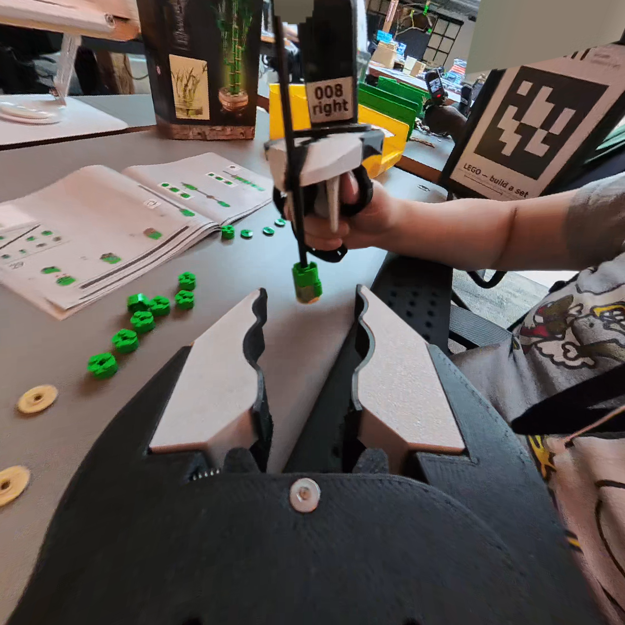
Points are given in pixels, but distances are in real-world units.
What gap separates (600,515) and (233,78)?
2.432 feet

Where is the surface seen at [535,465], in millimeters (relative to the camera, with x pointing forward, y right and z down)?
(202, 172, 118)

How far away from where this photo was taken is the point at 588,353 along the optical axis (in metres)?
0.217

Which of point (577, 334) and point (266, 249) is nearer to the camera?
point (577, 334)

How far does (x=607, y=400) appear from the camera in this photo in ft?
0.600

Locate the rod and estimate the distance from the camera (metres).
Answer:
[287,118], 0.116 metres

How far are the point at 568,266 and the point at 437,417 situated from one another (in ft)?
1.315

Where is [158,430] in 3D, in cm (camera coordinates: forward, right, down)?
(6.6, -3.9, 3.0)

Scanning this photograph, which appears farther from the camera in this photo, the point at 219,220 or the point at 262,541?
the point at 219,220

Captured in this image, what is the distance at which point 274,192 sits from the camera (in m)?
0.204

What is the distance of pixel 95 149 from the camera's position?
397 millimetres

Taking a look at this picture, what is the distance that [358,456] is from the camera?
0.577ft

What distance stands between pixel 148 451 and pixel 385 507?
54mm

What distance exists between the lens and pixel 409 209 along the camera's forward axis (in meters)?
0.307

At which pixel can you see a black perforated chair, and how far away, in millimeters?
[416, 304], 306 millimeters

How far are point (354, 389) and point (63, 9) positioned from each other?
0.569m

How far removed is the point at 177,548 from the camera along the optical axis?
1.72 inches

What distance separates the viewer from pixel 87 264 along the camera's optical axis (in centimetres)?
25.1

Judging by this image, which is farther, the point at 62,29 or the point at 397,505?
the point at 62,29

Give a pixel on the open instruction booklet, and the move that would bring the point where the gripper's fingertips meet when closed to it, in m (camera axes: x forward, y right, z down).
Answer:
(118, 216), offset (0.147, -0.221, -0.095)
